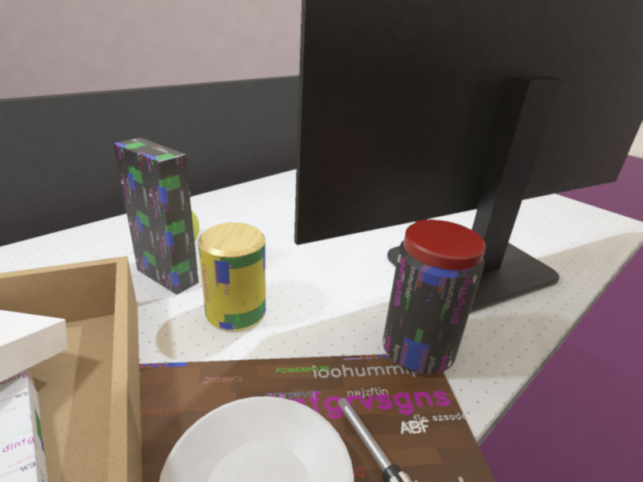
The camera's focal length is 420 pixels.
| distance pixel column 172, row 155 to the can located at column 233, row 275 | 6.1 in |
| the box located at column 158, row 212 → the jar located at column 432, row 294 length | 12.7 in |
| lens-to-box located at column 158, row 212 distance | 19.5 in |
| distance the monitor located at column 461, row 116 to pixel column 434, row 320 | 9.5 in |
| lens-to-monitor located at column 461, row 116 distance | 19.2 in |
